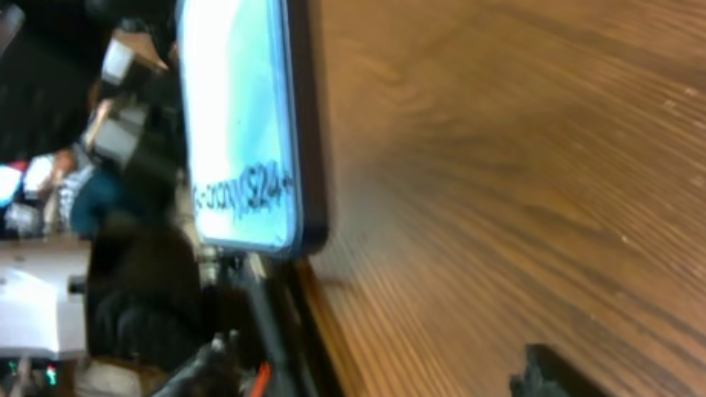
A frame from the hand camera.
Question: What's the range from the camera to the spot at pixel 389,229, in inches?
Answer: 15.2 inches

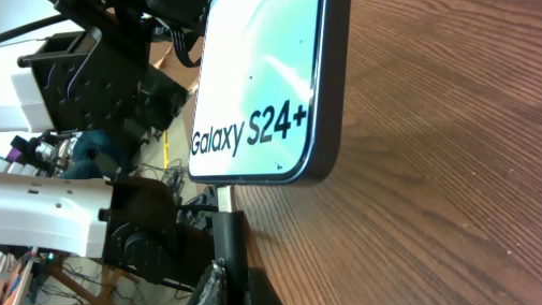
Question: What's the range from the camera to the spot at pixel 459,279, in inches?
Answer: 9.7 inches

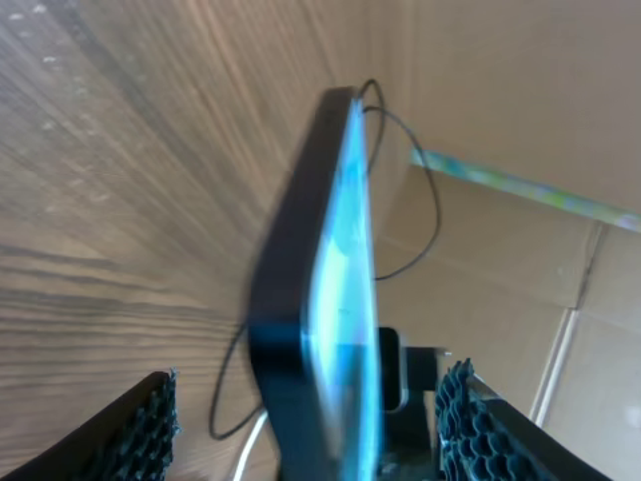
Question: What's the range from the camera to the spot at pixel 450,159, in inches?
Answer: 41.2 inches

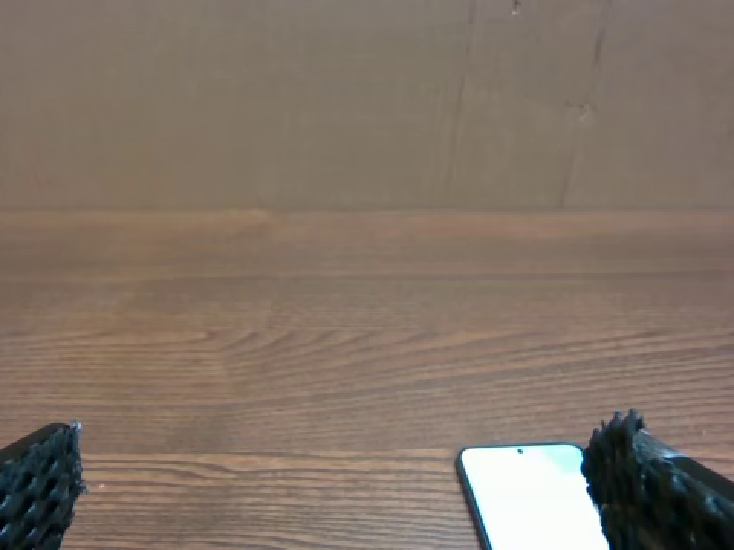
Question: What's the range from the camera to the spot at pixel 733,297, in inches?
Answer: 19.0 inches

